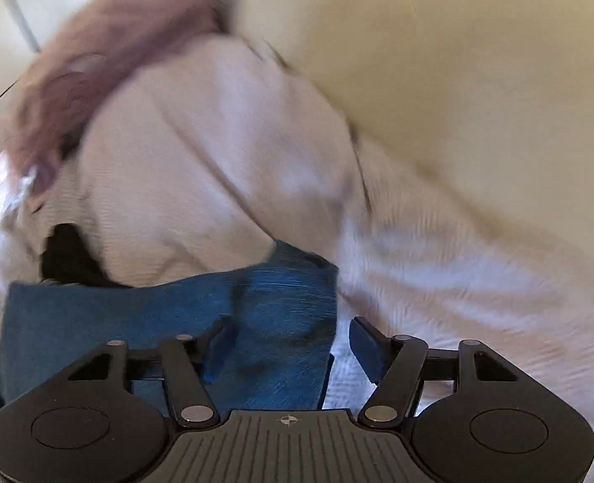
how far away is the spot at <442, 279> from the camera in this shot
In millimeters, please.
168 millimeters
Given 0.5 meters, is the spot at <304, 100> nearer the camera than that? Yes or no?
Yes
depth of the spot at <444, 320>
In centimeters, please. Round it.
16 centimeters
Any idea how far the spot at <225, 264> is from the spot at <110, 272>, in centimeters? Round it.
13 centimeters
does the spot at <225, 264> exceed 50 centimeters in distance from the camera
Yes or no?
No
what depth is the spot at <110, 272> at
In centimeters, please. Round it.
26 centimeters
